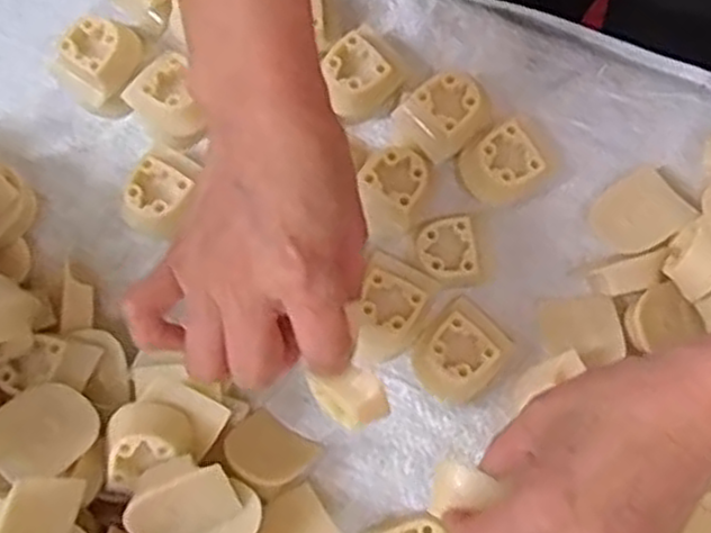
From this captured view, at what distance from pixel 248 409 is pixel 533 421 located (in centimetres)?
15.4

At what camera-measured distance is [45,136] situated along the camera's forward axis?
0.46 m

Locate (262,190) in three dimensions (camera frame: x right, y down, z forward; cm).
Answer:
(-3.4, -2.8, 30.8)

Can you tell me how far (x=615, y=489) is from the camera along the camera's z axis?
29.3 cm

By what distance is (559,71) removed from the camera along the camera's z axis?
45.3cm

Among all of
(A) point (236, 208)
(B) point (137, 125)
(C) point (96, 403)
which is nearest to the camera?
(A) point (236, 208)

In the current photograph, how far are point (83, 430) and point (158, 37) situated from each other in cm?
22.9

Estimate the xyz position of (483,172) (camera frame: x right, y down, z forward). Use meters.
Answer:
(0.065, -0.047, 0.413)

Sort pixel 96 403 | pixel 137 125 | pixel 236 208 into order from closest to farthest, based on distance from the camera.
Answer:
pixel 236 208
pixel 96 403
pixel 137 125

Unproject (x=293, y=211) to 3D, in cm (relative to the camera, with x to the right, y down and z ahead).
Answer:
(-2.3, -2.0, 30.5)

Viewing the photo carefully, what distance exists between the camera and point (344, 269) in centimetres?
31.2

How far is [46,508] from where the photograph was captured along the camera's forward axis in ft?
1.10

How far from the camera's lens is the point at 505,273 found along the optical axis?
1.426 ft

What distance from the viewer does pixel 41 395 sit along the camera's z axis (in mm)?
371

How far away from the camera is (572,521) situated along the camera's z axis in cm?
29.1

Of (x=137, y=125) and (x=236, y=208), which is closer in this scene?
(x=236, y=208)

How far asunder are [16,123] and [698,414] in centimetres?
38.4

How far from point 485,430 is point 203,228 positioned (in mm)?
188

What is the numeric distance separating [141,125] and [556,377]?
0.26 meters

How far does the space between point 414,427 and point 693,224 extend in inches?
6.72

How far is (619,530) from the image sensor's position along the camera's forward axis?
0.967 feet
